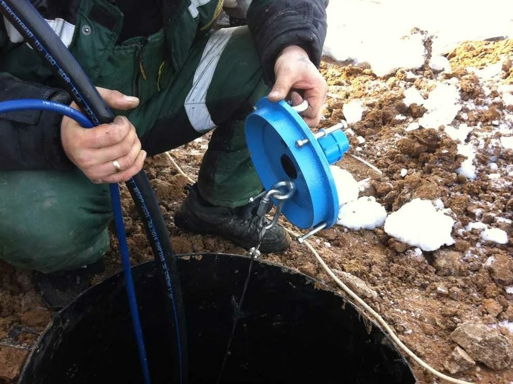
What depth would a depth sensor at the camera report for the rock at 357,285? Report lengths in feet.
4.1 ft.

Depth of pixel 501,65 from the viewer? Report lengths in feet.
5.9 ft.

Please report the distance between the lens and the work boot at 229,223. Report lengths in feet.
4.2 ft.

